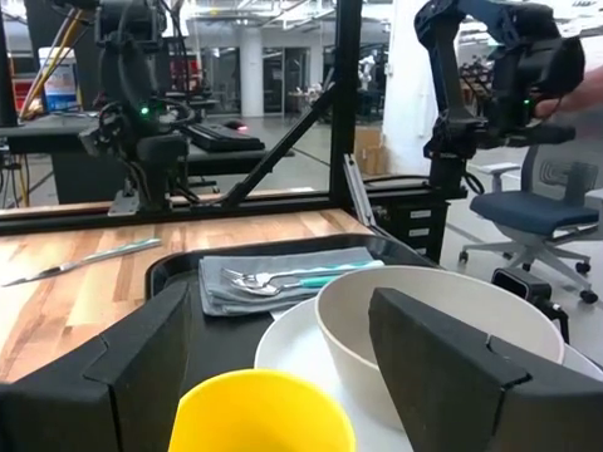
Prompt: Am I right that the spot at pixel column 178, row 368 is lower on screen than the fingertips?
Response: yes

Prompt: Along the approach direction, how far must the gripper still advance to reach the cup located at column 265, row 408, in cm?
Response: 9.4

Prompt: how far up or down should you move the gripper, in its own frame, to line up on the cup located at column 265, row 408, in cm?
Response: down: 12.6

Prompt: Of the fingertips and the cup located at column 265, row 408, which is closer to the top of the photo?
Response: the fingertips

